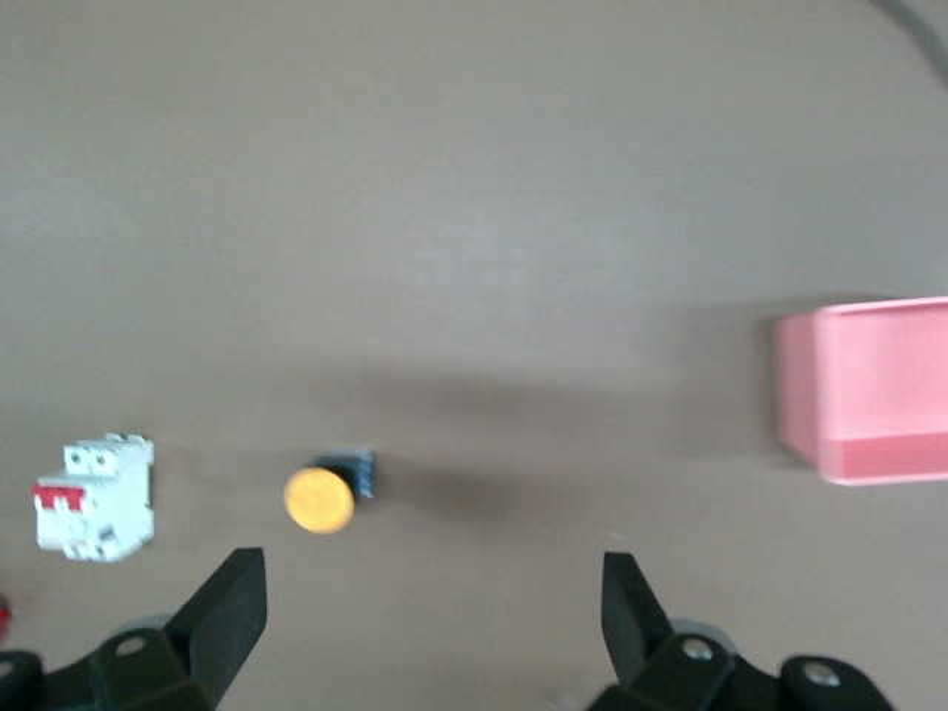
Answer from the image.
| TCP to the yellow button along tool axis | 0.179 meters |
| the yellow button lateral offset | left by 0.084 meters |
